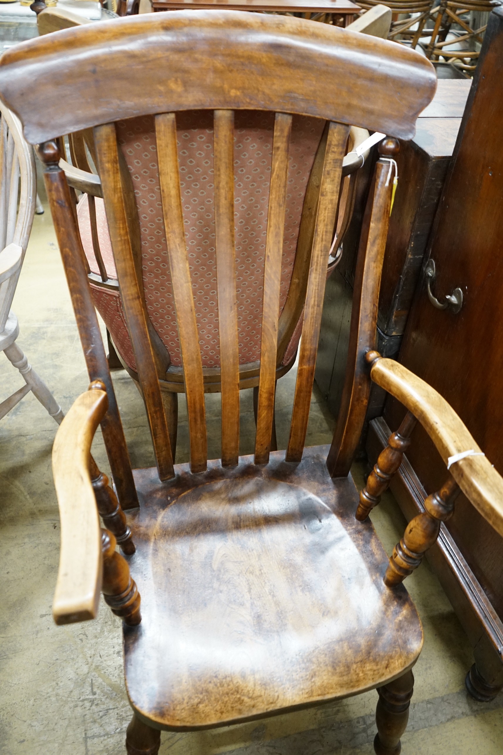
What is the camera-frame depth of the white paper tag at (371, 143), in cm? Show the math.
Edge pixels: (356, 154), (384, 133)
True span across the view: about 4.9 cm
Span in the image = sqrt((384 - 356)^2 + (154 - 133)^2) = 35 px
Focal length: about 540 px
Depth = focal length * true span / span in the image = 540 * 4.9 / 35 = 75.6 cm
